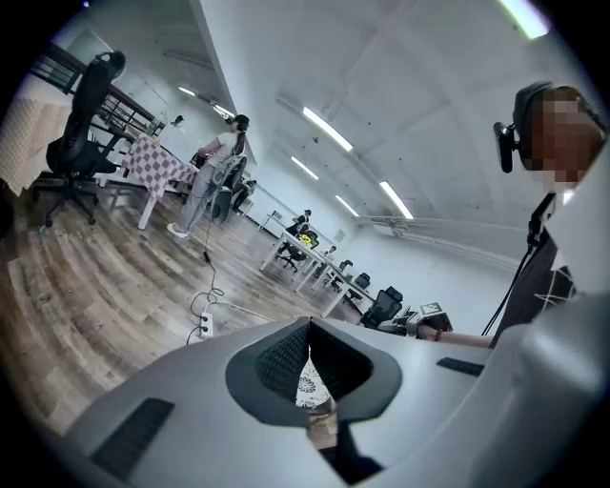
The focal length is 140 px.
**Locate the white power strip with one point.**
(204, 327)

**Pixel (356, 145) farther than the person at (214, 176) by? [feet] A rough figure will do.**
about 6 ft

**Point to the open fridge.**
open fridge not visible

**Can you tell how far pixel (369, 271) is from the camera? [feet] A rough figure will do.**
about 15 ft

